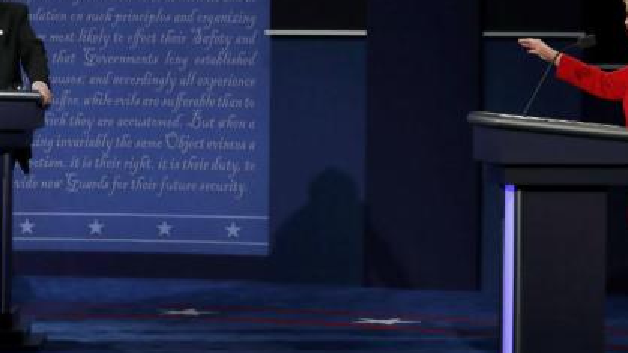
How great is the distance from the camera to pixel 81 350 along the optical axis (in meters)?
12.1

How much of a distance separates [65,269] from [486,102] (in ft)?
7.75

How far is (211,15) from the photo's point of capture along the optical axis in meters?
16.3

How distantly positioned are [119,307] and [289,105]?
2.01 metres

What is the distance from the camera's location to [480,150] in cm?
996

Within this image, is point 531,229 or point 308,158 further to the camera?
point 308,158

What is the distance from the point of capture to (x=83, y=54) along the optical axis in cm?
1628

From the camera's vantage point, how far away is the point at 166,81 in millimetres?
16300

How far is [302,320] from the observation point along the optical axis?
46.0 feet

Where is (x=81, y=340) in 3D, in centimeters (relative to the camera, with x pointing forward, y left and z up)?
(1266, 93, -65)

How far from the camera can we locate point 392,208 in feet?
52.8

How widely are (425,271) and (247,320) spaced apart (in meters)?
2.26

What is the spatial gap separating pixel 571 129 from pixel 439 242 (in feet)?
22.2

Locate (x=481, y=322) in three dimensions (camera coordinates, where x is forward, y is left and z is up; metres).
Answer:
(14.07, -0.74, -0.64)

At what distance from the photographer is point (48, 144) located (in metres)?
16.3

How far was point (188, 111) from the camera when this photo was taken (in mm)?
16303

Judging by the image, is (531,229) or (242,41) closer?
(531,229)

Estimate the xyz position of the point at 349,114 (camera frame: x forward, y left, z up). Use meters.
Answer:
(16.20, -0.18, 0.31)

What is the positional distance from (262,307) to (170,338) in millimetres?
2055

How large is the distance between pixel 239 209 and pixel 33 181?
42.2 inches

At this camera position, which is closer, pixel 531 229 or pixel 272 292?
pixel 531 229
